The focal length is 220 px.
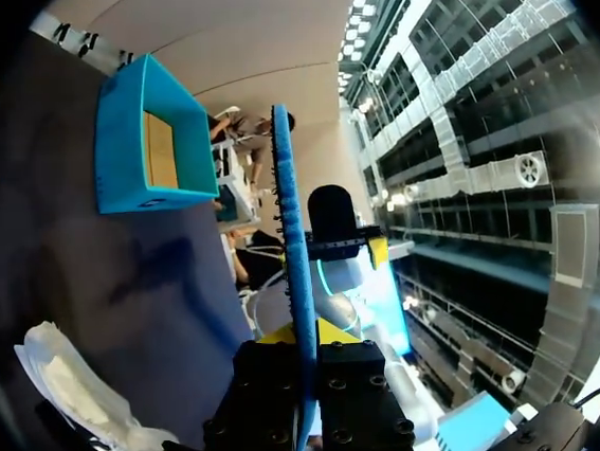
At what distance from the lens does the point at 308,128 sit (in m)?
2.524

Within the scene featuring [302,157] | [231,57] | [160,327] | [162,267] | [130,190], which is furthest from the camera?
[302,157]

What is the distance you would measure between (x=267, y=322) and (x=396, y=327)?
1200 millimetres

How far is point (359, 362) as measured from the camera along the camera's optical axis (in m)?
0.067

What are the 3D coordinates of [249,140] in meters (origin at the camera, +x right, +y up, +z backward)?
(-0.507, 0.844, -2.070)

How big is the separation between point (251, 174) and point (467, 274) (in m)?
5.201

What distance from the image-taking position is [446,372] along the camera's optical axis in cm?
443.4

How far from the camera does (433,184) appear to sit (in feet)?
15.050

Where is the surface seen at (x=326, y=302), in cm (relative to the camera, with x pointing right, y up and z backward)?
(6.3, -18.6, -51.9)

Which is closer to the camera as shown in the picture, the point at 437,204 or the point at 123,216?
the point at 123,216

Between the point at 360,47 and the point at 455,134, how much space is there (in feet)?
11.446

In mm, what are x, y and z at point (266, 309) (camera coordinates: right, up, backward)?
(-326, -792, -1998)

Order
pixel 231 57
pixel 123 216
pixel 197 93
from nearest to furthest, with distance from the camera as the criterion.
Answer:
1. pixel 123 216
2. pixel 231 57
3. pixel 197 93

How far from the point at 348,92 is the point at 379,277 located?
21.619 feet

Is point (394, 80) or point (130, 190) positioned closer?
point (130, 190)

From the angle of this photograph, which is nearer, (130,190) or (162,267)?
(130,190)

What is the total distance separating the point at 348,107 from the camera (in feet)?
22.162

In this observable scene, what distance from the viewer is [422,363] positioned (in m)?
5.542

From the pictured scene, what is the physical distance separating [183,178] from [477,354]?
6487 mm

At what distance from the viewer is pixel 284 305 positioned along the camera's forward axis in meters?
2.034

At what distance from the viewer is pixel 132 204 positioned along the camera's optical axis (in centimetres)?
34.4

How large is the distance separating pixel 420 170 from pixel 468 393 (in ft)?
21.114

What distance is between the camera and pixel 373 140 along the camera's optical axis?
21.268ft
